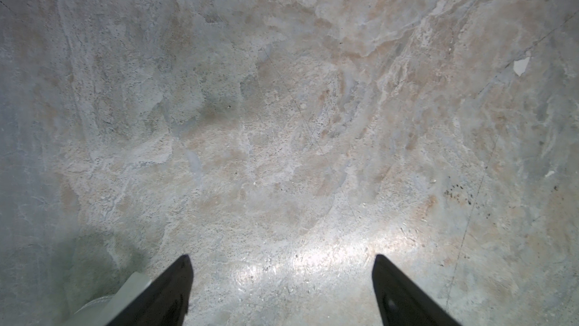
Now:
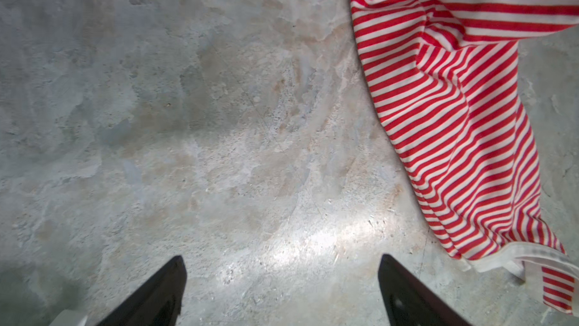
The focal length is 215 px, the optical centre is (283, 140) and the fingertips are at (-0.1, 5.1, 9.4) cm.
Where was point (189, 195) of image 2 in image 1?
[239, 186]
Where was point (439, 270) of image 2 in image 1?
[471, 287]
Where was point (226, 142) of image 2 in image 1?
[274, 142]
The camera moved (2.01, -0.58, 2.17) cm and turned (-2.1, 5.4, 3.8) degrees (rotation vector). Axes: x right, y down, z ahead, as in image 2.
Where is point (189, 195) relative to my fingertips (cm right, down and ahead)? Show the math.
In image 1: (239, 186)
Lens distortion: small
Corrected for the turn = (239, 186) rotated by (2.1, -5.4, -3.8) degrees = (221, 182)
Disparity in x = 221 - 189 = 32 px
Pixels from centre = 221 - 283 = -62 px
Depth = (focal length * move right - pixels from centre * move ahead) / disparity = (215 * 2.01 - (-62) * 2.17) / 32 = (432.15 - (-134.54)) / 32 = 566.69 / 32 = 17.7 cm
Right of the camera: about -7.8 cm
Down from the camera: about 4.3 cm
From the fingertips = (right, down, depth) - fingertips = (-7.8, 4.3, 17.7) - (-0.1, 5.1, 9.4) = (-7.7, -0.8, 8.3) cm
Would the fingertips close on that exact spot? no
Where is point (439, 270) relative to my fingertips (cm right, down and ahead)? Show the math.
In image 1: (471, 287)
Lens distortion: small, but non-square pixels can throw off triangulation
Depth by eye: about 22.8 cm
Right of the camera: about 16.6 cm
Down from the camera: about 12.9 cm
From the fingertips = (right, down, depth) - fingertips = (16.6, 12.9, 22.8) - (-0.1, 5.1, 9.4) = (16.7, 7.8, 13.4) cm
Would the fingertips close on that exact spot? no
